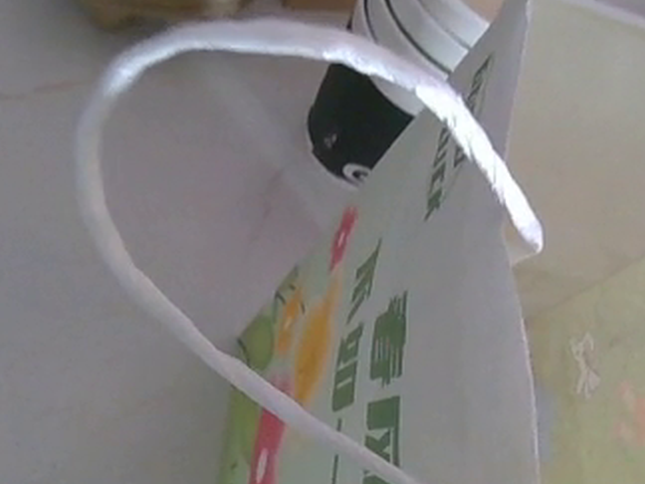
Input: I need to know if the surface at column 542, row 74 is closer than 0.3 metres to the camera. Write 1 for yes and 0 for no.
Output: 1
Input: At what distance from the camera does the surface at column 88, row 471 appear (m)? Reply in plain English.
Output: In this image, the depth of the surface at column 88, row 471 is roughly 0.334 metres.
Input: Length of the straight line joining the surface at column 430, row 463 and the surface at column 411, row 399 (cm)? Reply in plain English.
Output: In the real scene, the surface at column 430, row 463 and the surface at column 411, row 399 are separated by 1.5 centimetres, point to point.
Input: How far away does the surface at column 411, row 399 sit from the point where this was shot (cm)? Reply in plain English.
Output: Along the camera's viewing axis, the surface at column 411, row 399 is 13.8 centimetres out.
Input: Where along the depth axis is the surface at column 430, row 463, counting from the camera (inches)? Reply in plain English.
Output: Looking through the camera, the surface at column 430, row 463 is about 4.9 inches away.
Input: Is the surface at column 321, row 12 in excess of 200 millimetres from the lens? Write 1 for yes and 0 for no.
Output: 1
